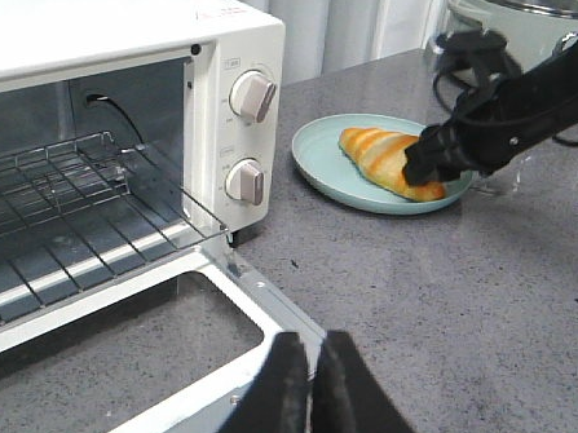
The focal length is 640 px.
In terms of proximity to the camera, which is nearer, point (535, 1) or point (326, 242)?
point (326, 242)

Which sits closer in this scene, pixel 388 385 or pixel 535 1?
pixel 388 385

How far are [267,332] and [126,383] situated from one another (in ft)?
0.320

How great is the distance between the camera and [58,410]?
1.338ft

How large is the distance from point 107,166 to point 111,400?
218 millimetres

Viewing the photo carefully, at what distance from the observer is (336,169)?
0.683 metres

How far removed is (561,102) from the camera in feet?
1.583

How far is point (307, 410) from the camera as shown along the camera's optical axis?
0.296 ft

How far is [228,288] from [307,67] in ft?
1.746

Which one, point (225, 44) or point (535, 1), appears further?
point (535, 1)

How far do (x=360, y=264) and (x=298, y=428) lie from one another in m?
0.483

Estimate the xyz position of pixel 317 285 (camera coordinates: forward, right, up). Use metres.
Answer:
(0.532, 0.024, -0.057)

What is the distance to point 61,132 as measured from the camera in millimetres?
566

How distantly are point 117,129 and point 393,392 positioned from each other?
1.014ft

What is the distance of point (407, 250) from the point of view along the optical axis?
586 mm

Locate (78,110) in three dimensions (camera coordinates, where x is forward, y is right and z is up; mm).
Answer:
(573, -186, 94)

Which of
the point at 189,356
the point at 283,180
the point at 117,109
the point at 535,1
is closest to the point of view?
the point at 189,356

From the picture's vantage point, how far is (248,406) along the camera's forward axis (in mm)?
86

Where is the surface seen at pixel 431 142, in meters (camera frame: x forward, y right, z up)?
(0.589, 0.133, 0.069)

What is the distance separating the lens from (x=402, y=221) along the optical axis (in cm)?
62.6

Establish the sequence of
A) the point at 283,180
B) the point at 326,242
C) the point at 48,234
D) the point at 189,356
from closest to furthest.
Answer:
1. the point at 189,356
2. the point at 48,234
3. the point at 326,242
4. the point at 283,180

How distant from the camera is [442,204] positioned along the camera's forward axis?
63.1cm

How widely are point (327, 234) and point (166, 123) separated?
18.8cm
